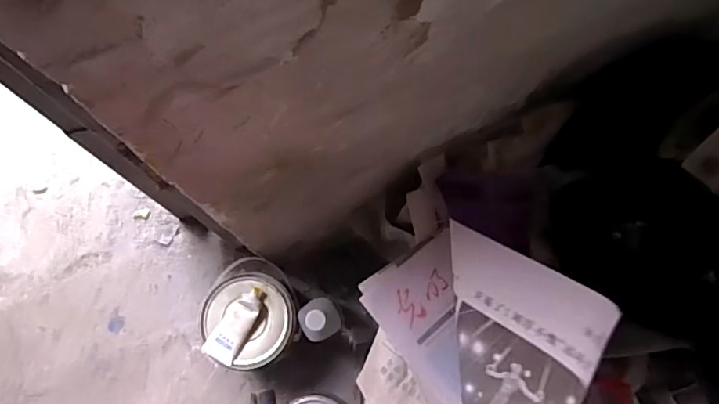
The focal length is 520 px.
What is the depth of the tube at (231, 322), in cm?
83.3
